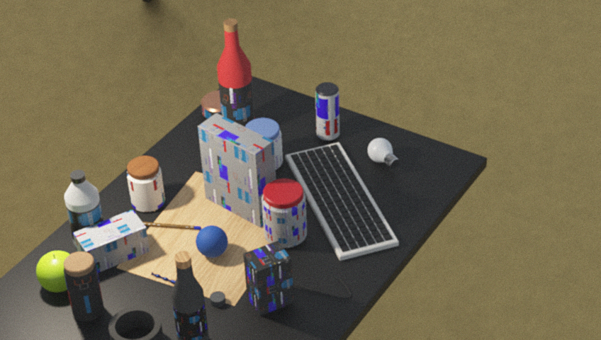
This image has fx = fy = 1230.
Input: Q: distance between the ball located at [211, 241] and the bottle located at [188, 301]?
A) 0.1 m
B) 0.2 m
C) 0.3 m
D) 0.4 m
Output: C
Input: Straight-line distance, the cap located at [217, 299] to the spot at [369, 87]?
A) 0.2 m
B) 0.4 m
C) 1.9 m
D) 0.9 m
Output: C
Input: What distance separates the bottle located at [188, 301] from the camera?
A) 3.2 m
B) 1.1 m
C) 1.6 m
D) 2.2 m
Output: D
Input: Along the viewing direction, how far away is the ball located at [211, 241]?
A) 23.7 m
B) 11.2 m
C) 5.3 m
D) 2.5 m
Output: D
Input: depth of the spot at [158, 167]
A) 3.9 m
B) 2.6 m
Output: B
